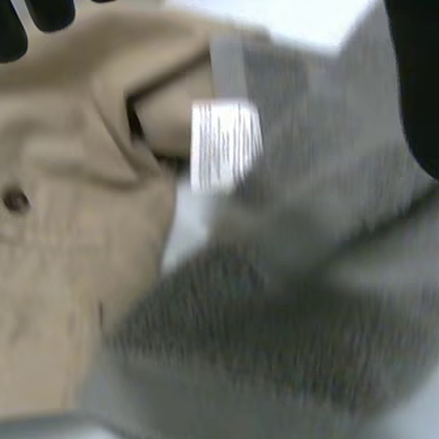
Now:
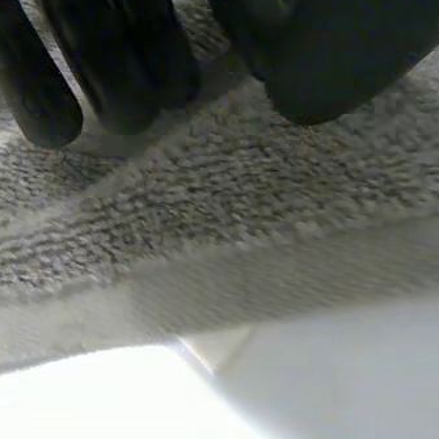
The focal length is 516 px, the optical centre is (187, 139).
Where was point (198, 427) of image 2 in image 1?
out of view
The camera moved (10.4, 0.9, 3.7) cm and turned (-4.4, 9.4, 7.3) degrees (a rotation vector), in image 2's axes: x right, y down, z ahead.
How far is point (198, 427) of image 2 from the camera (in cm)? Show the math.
In image 1: out of view, so can't triangulate
Estimated depth: about 11.7 cm
